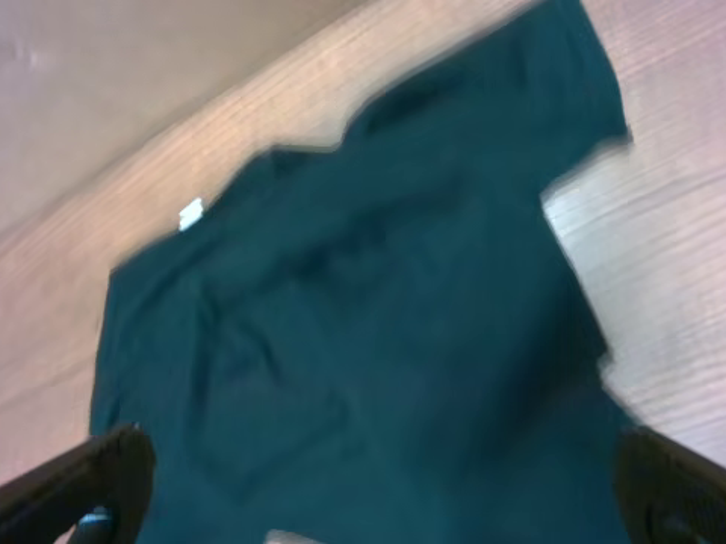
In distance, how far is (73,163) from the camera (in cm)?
46.8

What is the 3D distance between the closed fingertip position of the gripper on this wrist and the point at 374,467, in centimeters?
33.1

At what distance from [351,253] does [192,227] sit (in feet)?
0.48

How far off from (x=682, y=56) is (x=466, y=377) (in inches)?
11.23

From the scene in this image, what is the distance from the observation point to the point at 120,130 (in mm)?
453

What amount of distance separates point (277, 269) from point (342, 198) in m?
0.08

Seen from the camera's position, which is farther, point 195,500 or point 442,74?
point 195,500

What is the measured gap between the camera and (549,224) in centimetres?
36.7

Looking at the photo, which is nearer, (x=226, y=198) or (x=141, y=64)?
(x=141, y=64)

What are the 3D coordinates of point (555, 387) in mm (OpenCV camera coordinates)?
(145, 87, 362)

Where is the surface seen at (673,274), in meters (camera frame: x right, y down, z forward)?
(0.223, 0.002, 0.341)

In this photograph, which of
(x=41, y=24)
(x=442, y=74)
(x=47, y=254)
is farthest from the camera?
(x=47, y=254)

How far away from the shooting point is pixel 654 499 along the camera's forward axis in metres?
0.08

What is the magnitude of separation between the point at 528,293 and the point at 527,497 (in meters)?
0.15

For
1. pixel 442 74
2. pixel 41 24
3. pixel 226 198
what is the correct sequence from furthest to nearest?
pixel 226 198 → pixel 442 74 → pixel 41 24

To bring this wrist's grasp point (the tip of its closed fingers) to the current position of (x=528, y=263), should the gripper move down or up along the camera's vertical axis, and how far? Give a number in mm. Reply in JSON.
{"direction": "up", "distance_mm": 41}

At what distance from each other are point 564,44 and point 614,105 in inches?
2.38

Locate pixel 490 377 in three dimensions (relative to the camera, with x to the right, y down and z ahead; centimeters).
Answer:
(9.9, 8.1, 37.6)

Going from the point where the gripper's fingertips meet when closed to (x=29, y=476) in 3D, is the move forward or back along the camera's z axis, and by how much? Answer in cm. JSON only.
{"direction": "back", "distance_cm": 2.5}

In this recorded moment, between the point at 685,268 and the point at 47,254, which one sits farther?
the point at 47,254

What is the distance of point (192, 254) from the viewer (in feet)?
1.40

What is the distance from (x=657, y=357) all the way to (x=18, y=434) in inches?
23.49

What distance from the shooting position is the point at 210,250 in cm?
41.6

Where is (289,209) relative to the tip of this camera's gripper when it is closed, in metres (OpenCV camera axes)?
(-0.059, -0.082, 0.283)

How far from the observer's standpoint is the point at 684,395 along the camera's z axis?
0.34 m

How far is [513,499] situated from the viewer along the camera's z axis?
0.37 meters

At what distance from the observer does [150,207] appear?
0.47m
